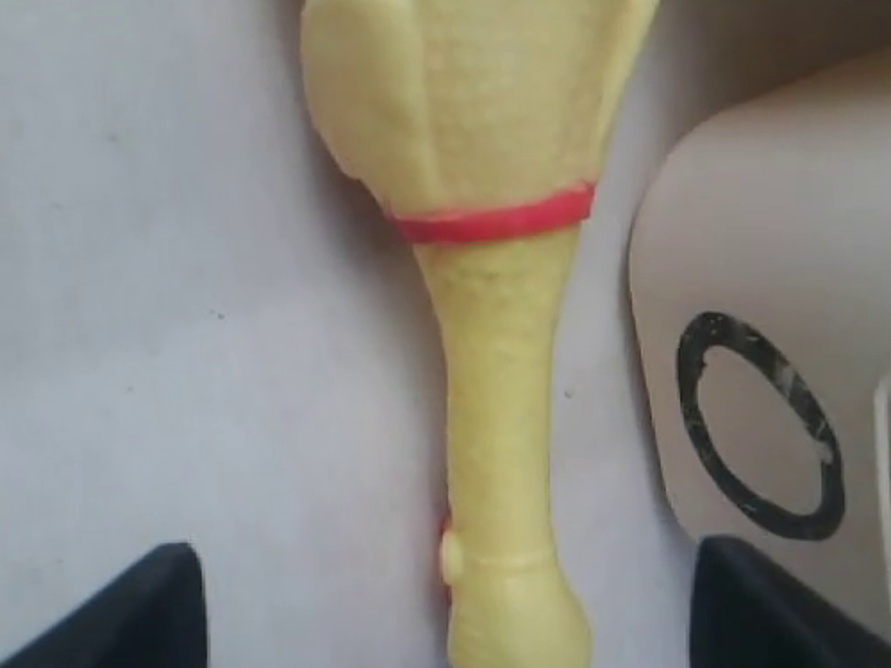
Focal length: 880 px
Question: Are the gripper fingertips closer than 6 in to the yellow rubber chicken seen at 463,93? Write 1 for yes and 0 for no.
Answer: 1

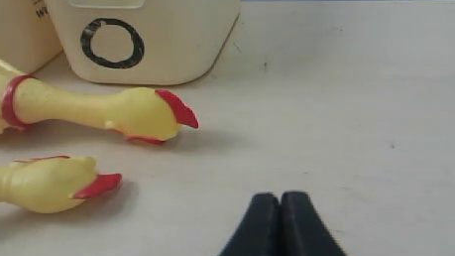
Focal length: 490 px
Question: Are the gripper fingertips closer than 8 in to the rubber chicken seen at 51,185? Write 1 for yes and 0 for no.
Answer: 0

